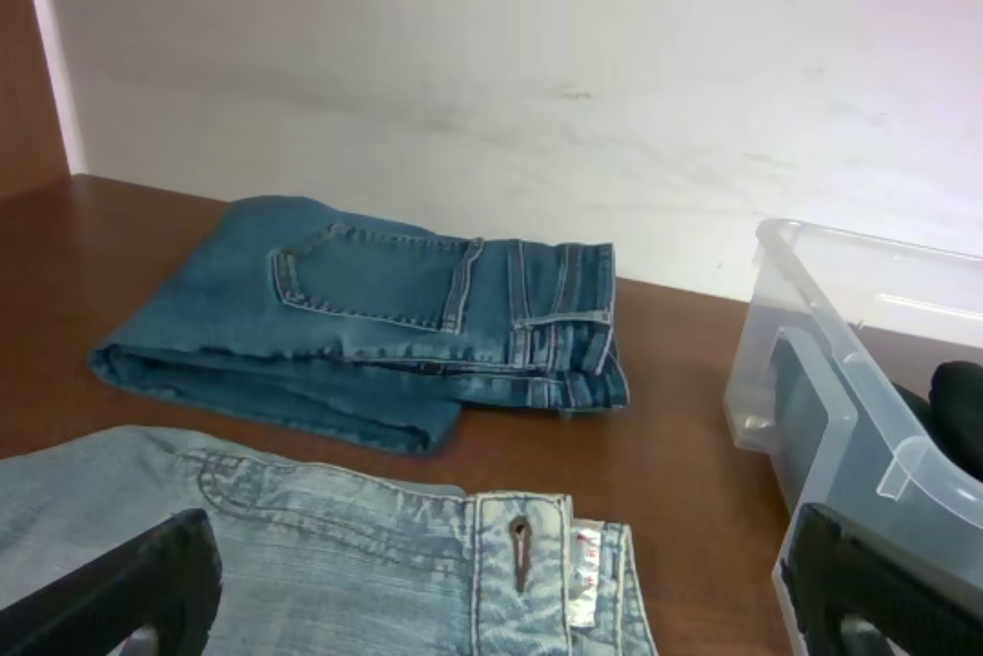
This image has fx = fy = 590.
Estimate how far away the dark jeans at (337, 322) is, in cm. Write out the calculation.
Real size ≈ 30.9 cm
Endpoints: (153, 294), (619, 366)
Size in the image = √((619 - 153)² + (366 - 294)²) = 472 px
Depth = focal length × real size / size in the image = 590 × 30.9 / 472 = 38.6 cm
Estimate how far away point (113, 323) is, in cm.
41.7
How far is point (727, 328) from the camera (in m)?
0.557
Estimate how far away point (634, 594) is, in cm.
26.3
